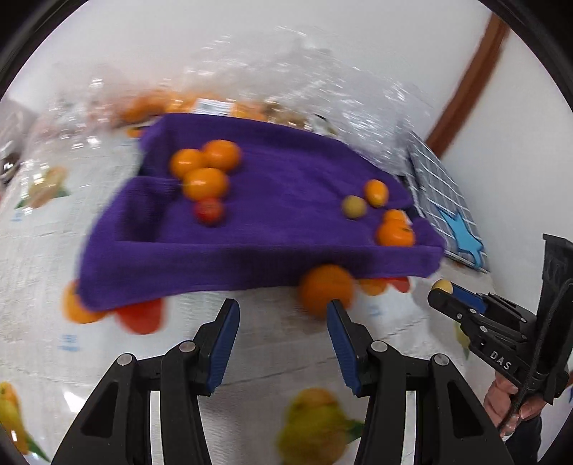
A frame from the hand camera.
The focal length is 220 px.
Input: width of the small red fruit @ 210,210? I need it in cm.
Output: Approximately 2.4 centimetres.
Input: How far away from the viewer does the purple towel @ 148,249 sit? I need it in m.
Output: It's roughly 0.108 metres from the lens.
